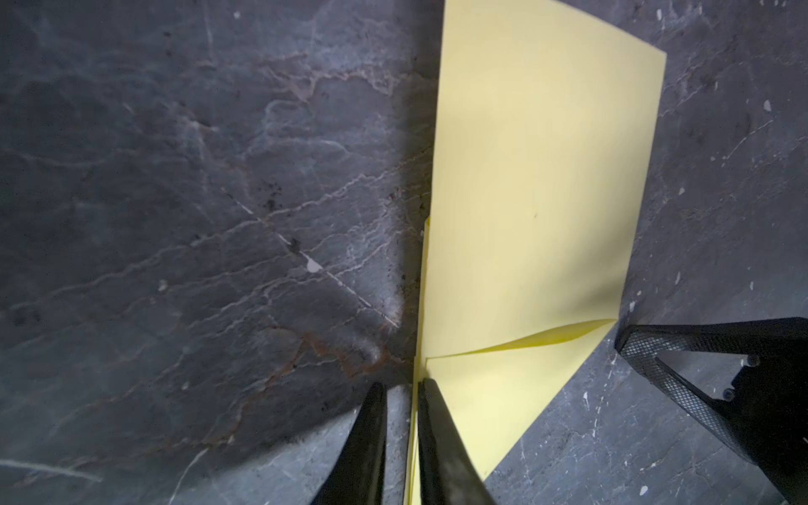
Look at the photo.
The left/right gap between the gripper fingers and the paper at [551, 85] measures 5.1 cm to the right.
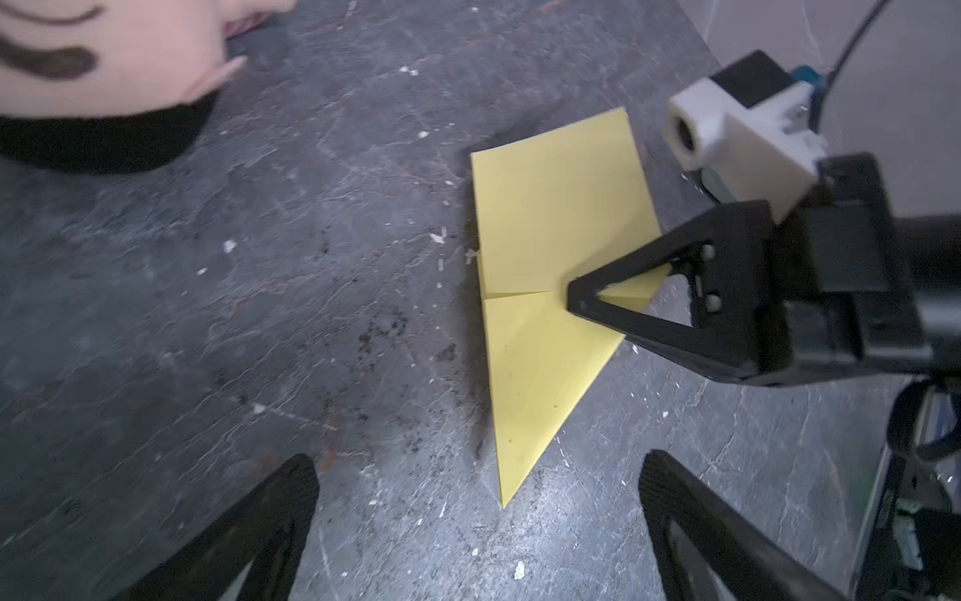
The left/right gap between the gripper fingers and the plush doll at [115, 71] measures 12.4 cm to the left.
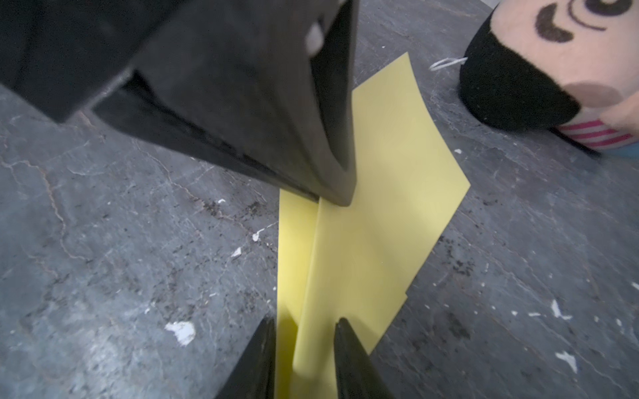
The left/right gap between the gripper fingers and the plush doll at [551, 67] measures 16.0 cm to the right.
